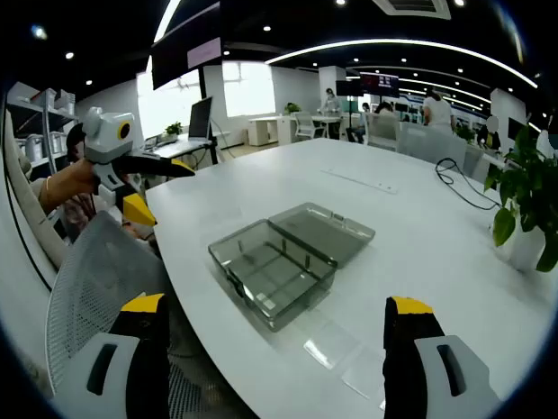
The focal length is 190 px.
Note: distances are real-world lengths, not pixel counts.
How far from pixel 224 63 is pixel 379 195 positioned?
5.704m

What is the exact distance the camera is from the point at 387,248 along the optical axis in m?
0.310

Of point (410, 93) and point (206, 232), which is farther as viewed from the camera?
point (410, 93)

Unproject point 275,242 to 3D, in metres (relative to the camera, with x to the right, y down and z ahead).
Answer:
(-0.006, 0.059, 0.332)

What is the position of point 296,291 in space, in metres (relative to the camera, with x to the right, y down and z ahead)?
(0.025, 0.117, 0.255)

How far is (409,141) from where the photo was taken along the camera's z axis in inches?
34.95

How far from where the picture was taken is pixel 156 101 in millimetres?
3429

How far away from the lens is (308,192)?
0.585 metres

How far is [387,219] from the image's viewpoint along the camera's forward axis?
39.7cm

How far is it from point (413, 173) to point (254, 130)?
14.972 feet

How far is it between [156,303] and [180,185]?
893 millimetres

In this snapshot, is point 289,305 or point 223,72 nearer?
point 289,305

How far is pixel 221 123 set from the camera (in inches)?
182.48

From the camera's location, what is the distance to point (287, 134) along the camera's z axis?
150.62 inches

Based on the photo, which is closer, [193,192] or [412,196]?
[412,196]

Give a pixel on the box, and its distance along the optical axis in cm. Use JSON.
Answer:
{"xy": [273, 268], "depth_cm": 30.2}

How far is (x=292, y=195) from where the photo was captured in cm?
56.9

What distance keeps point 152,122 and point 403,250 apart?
5167mm
